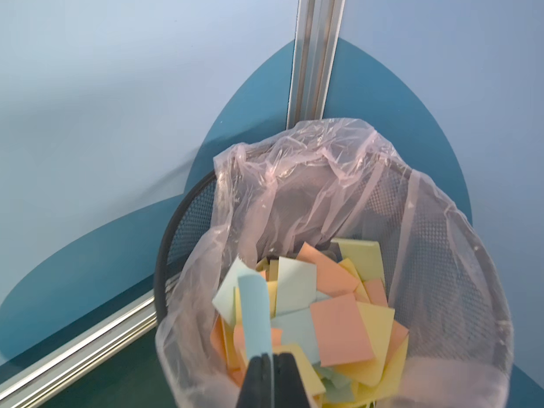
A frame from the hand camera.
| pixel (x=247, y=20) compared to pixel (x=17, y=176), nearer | pixel (x=17, y=176) |
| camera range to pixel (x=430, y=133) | 29.8 centimeters |
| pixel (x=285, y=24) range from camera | 32.6 centimeters |
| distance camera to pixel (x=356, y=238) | 33.4 centimeters |
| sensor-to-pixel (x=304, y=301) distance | 32.9 centimeters |
